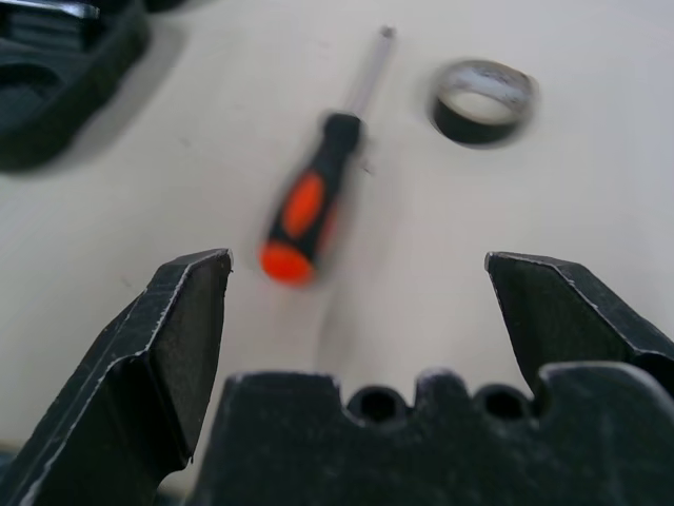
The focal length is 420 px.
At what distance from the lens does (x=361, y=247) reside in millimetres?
182

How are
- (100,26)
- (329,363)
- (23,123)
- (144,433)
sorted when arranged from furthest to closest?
(100,26) → (23,123) → (329,363) → (144,433)

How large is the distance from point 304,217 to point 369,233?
0.098ft

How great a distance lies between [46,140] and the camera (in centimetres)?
20.2

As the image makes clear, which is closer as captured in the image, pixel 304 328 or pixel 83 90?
pixel 304 328

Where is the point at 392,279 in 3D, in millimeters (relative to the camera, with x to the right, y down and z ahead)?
(25, 12, 174)

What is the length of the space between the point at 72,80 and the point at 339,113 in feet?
0.453

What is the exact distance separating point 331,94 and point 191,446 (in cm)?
20.5

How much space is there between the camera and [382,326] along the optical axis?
0.534ft

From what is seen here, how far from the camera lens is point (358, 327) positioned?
163 millimetres

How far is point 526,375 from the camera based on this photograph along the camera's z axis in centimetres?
8.7

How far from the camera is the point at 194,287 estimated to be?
0.248 feet

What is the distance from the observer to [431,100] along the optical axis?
0.229 metres

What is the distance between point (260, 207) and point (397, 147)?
0.254ft

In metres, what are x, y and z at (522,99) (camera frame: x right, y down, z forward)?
(0.105, -0.085, 0.229)

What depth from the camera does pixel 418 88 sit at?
234mm

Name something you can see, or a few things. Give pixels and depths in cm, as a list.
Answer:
- screwdriver [313, 200]: 18.4 cm

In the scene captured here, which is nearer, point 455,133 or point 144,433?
point 144,433
